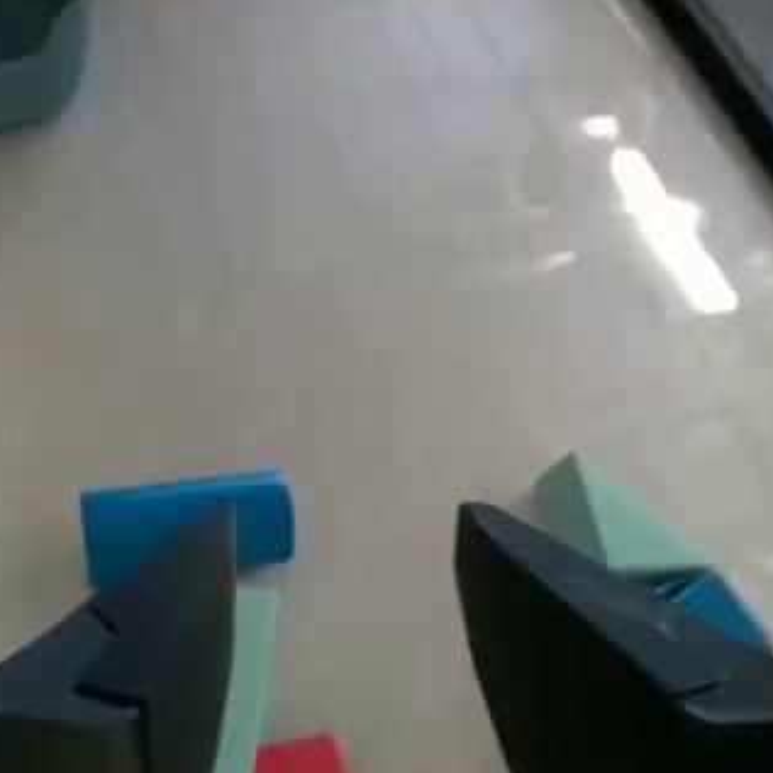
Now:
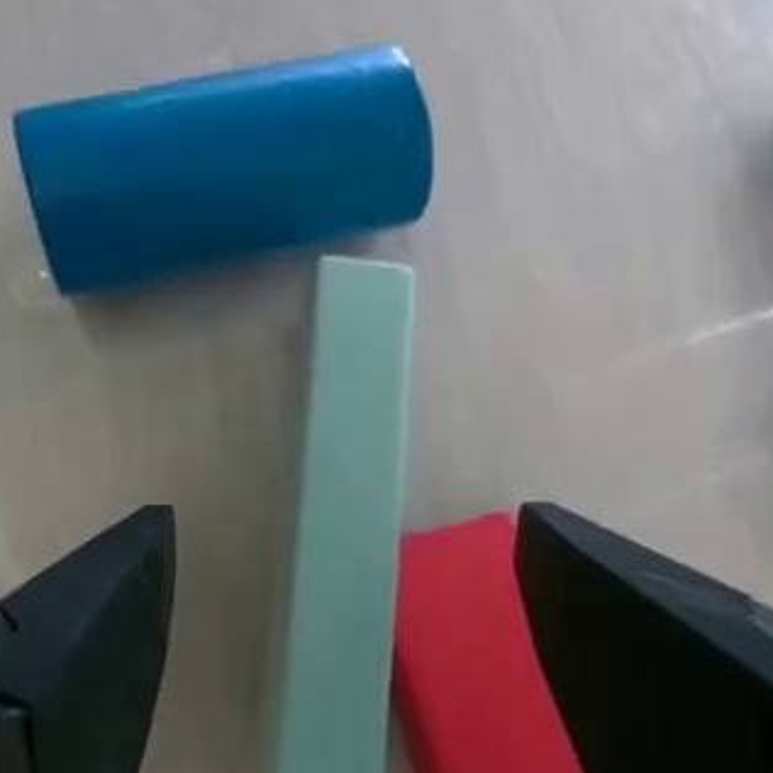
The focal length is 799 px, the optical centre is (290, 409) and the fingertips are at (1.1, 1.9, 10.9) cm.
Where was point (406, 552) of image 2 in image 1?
[261, 757]
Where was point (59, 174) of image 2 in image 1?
[103, 526]
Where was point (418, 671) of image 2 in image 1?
out of view
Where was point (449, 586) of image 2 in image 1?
out of view
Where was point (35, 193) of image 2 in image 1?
[88, 535]
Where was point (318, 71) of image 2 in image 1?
[238, 484]
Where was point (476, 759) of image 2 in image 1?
out of view
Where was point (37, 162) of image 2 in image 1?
[92, 519]
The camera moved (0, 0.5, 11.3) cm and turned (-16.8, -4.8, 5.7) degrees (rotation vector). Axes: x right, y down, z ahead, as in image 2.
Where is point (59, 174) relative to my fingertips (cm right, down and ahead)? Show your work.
Same point in image 1: (103, 526)
Lens distortion: small
Corrected for the turn = (103, 526) rotated by (16.8, 4.8, -5.7) degrees = (174, 305)
Disparity in y = 305 - 174 = 131 px
Pixels from centre = 305 - 409 = -104 px
Depth = (focal length · move down - pixels from centre · move ahead) / disparity = (799 · 0.5 - (-104) · 11.3) / 131 = (399.5 - (-1175.2)) / 131 = 1574.7 / 131 = 12.0 cm
Right of the camera = (x - centre x) · depth / focal length = (59 - 290) · 12.0 / 799 = -3.5 cm
Down from the camera = (y - centre y) · depth / focal length = (174 - 409) · 12.0 / 799 = -3.5 cm
Offset = (right, down, depth) - fingertips = (-3.5, -3.5, 12.0) - (1.1, 1.9, 10.9) = (-4.6, -5.4, 1.1) cm
Would the fingertips close on that exact spot? no
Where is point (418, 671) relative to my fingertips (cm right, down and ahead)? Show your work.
Same point in image 1: out of view, so can't triangulate
Depth by eye ≈ 12.0 cm
Right of the camera = (x - centre x) · depth / focal length = (418 - 290) · 12.0 / 799 = 1.9 cm
Down from the camera = (y - centre y) · depth / focal length = (671 - 409) · 12.0 / 799 = 3.9 cm
Offset = (right, down, depth) - fingertips = (1.9, 3.9, 12.0) - (1.1, 1.9, 10.9) = (0.8, 2.0, 1.1) cm
Would the fingertips close on that exact spot? no
